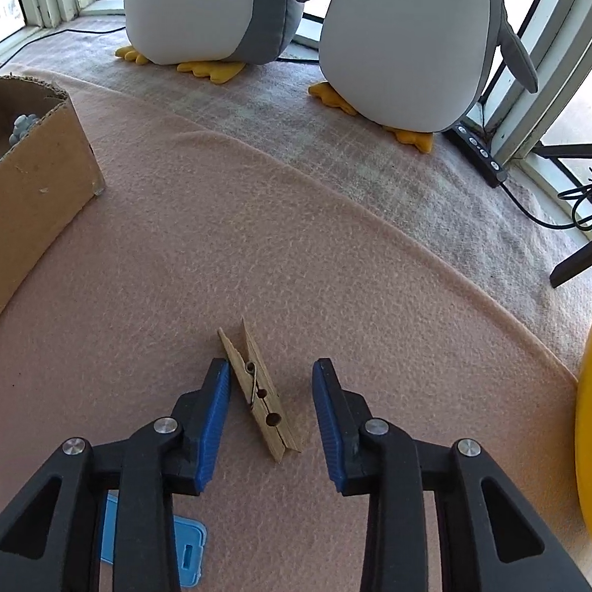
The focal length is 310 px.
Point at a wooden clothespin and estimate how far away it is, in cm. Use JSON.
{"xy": [262, 395], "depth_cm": 12.2}
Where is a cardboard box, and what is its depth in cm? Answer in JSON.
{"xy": [29, 188], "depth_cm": 10.5}
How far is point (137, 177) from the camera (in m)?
0.163
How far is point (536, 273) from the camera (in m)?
0.168
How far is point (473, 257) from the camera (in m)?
0.164
